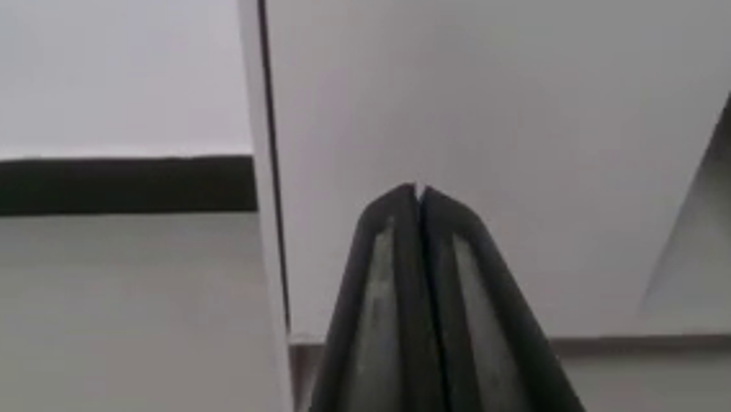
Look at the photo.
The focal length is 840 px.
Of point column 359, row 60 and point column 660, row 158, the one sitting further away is point column 660, row 158.
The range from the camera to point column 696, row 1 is 0.329m.
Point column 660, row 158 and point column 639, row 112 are 0.033m apart.
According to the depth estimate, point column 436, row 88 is 0.348m from the camera.
